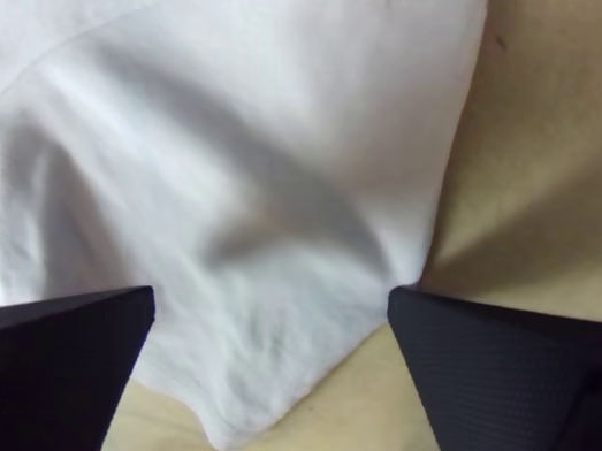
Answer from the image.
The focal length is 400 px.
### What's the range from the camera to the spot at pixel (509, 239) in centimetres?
10.4 centimetres.

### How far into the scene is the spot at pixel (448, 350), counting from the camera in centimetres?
8.0 centimetres.

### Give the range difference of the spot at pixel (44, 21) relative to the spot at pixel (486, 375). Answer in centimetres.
2.2 centimetres.

